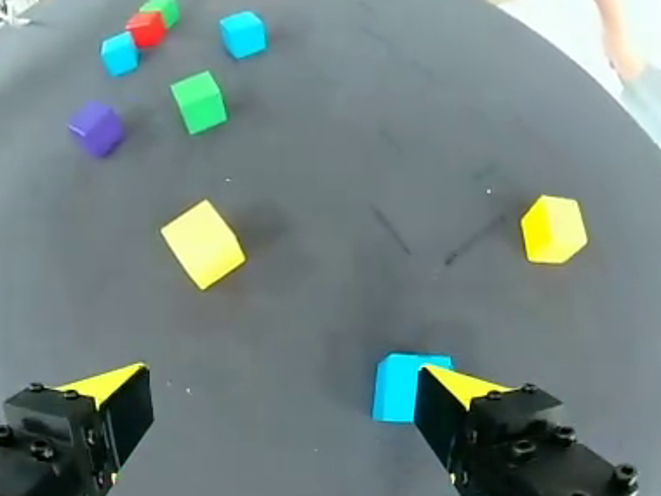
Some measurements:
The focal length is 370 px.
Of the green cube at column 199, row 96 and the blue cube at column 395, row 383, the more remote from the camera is the green cube.
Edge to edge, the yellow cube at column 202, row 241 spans 30 millimeters.
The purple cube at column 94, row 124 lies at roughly 232 millimeters from the camera.
